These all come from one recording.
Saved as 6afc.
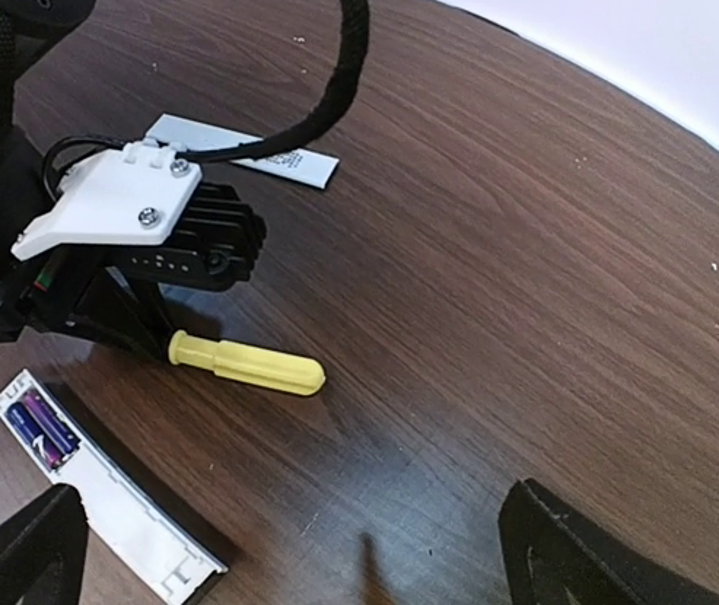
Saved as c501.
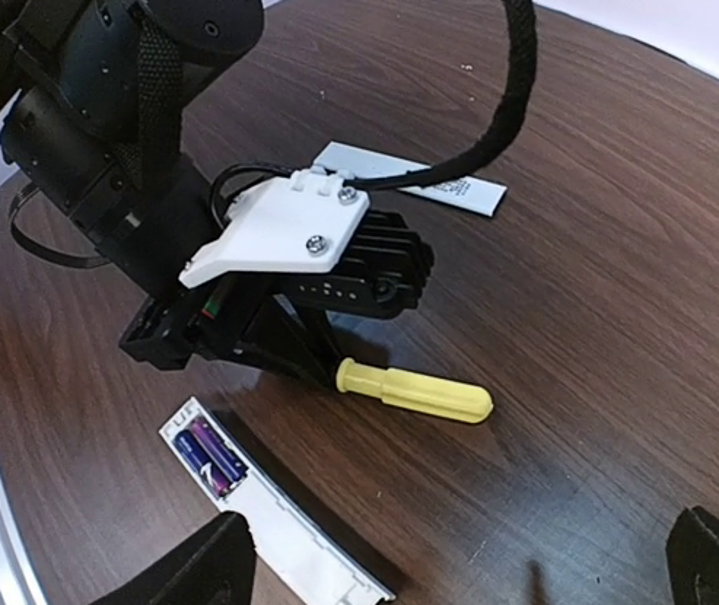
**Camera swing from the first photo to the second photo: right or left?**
Left.

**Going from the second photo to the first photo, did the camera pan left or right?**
Right.

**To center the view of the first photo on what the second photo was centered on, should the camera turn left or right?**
Left.

